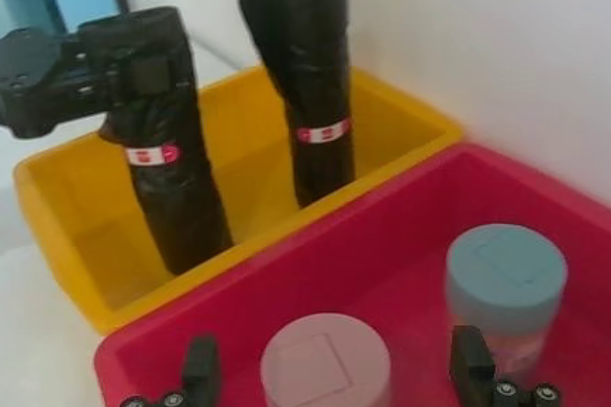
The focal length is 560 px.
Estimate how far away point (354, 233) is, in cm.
29.4
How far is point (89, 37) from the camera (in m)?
0.261
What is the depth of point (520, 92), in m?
0.298
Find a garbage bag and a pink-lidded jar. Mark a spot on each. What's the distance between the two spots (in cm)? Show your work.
Garbage bag: at (165, 166), depth: about 30.2 cm
Pink-lidded jar: at (325, 404), depth: about 19.4 cm
Gap across the image: about 12.7 cm
Depth gap = 30.2 - 19.4 = 10.8 cm
Distance = sqrt(gap across the image^2 + depth gap^2) = sqrt(12.7^2 + 10.8^2) = 16.7 cm
